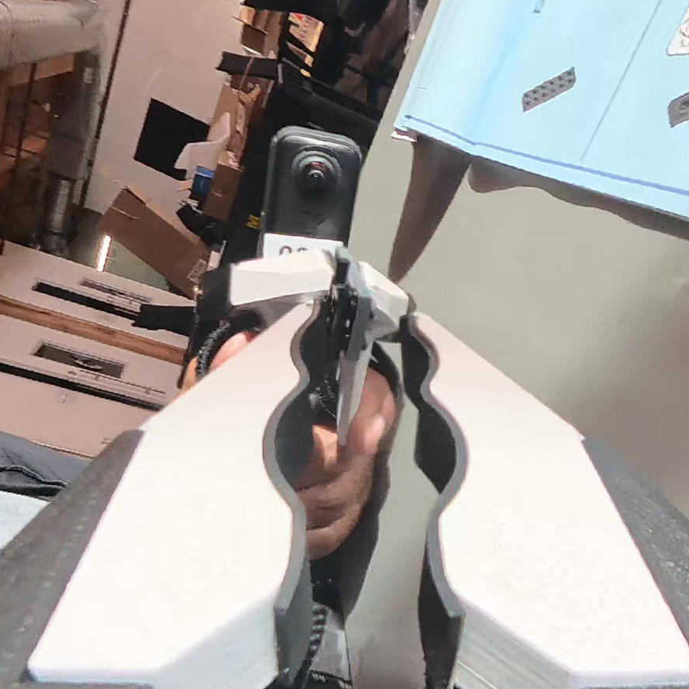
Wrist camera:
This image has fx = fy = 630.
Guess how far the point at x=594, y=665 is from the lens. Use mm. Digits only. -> 63
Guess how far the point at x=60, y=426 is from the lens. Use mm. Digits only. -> 4982
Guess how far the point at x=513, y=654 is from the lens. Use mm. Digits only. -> 64
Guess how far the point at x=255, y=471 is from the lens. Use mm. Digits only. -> 88
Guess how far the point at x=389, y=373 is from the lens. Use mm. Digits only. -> 306
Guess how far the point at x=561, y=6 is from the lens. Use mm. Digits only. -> 256
